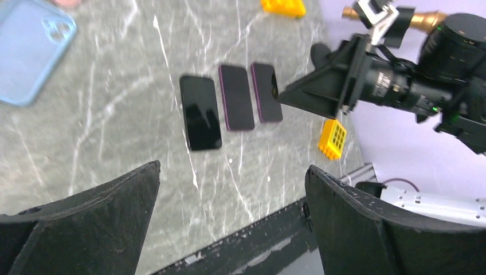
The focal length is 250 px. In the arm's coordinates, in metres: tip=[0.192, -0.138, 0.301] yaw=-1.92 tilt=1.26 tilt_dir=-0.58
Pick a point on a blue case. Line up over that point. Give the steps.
Blue case: pixel (38, 28)
Spot straight below the gripper: (124, 194)
Gap right in the image ~ -0.148 m
Gap up in the image ~ 0.219 m
Image right, in the arm's axes = (cos(yaw), sin(yaw)) = (cos(-1.92), sin(-1.92)) = (-0.342, -0.940)
Image up, in the arm's axes = (-sin(yaw), cos(yaw)) = (0.940, -0.342)
Move = gap right * image right + gap up * image up = -0.148 * (-0.342, -0.940) + 0.219 * (0.940, -0.342) = (0.256, 0.064) m
Goal = tip + move = (0.192, -0.138) + (0.256, 0.064) = (0.448, -0.074) m
Distance to move = sqrt(0.256**2 + 0.064**2) = 0.264 m
Lined up already (within 0.02 m)? 0.264 >= 0.02, so no
